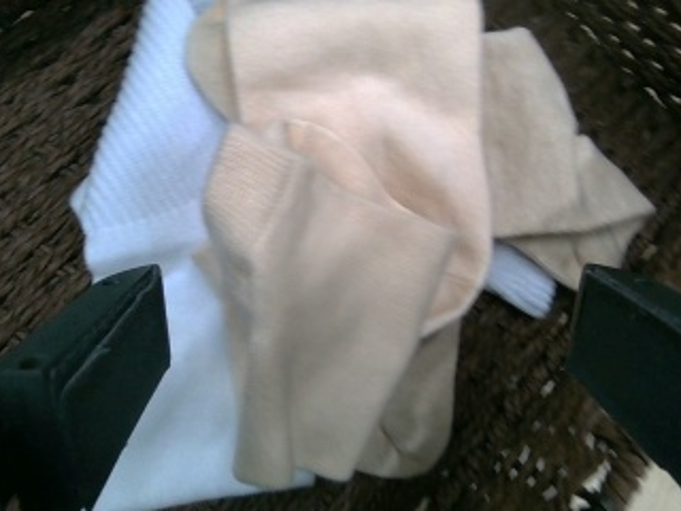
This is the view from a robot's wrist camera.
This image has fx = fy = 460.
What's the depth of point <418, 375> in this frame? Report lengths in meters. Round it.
0.18 meters
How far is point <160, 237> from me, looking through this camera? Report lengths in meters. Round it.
0.15 meters
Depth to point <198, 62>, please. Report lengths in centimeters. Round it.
15 centimeters
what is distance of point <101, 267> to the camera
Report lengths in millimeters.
146 millimeters
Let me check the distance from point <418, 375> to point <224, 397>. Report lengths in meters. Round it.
0.07 meters
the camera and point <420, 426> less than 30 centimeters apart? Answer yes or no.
Yes
